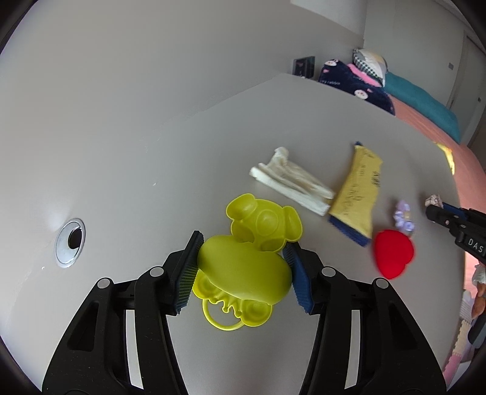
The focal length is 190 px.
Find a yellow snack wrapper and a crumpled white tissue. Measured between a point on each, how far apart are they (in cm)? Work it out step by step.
Yellow snack wrapper: at (358, 194), depth ≈ 14.9 cm
Crumpled white tissue: at (292, 179), depth ≈ 16.1 cm
Gap in the image plane ≈ 6.4 cm
Depth gap = 16.1 - 14.9 = 1.2 cm
Total distance = √(gap in the image plane² + depth gap²) = √(6.4² + 1.2²) = 6.5 cm
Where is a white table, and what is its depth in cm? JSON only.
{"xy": [152, 137], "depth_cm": 23.9}
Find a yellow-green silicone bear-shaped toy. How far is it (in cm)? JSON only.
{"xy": [243, 273], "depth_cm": 8.3}
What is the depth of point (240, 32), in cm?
24.4
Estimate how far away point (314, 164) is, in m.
0.209
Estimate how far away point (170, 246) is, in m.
0.151
